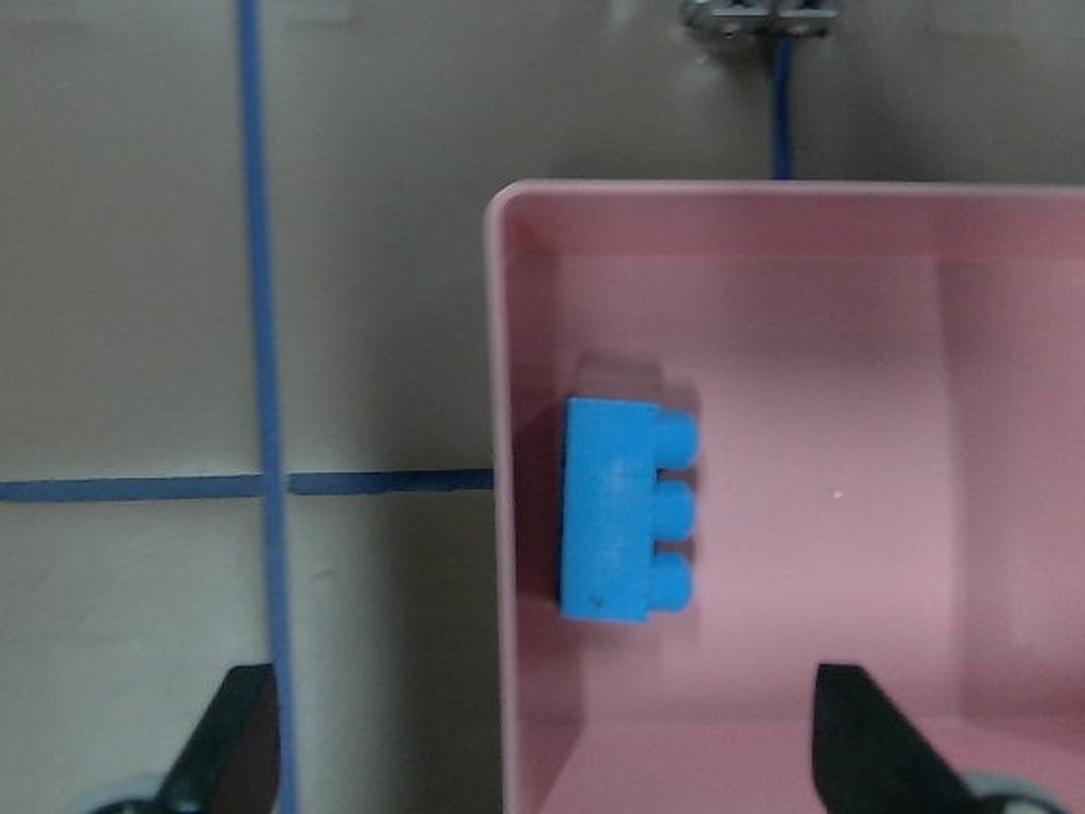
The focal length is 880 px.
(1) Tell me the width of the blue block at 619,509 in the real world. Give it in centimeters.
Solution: Just about 6 centimeters.
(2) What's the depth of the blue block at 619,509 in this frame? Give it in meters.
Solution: It's 0.37 meters away.
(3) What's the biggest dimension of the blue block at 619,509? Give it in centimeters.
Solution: 9 centimeters or so.
